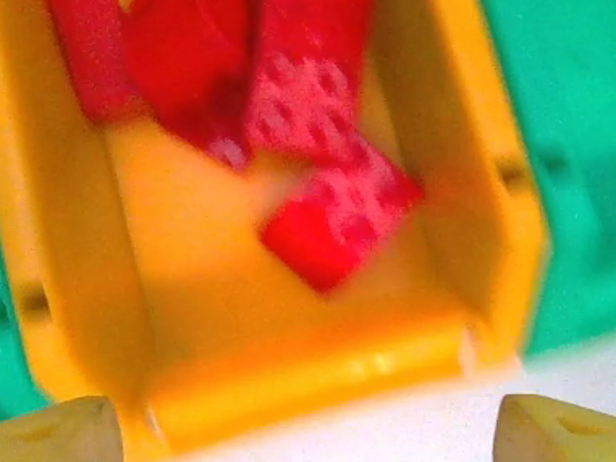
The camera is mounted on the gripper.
<question>Depth estimate for the orange container near x=265, y=378, please. Give it in inches.</question>
<answer>7.0 inches</answer>
<question>camera to the surface at x=427, y=445 distance pls
Give it in inches.</question>
<answer>8.9 inches</answer>
<question>What's the distance from my viewpoint to the surface at x=537, y=94 in inches?</question>
<answer>5.8 inches</answer>
<question>Judging from the image, how far is the orange container near x=265, y=378 from the surface at x=156, y=393 in inches?</question>
<answer>1.2 inches</answer>
<question>What depth does the camera see the surface at x=438, y=146 at in inches?</question>
<answer>6.9 inches</answer>
<question>Judge whether the surface at x=175, y=2 lies more than 3 inches away from the camera. Write 1 for yes and 0 for no.</question>
<answer>1</answer>
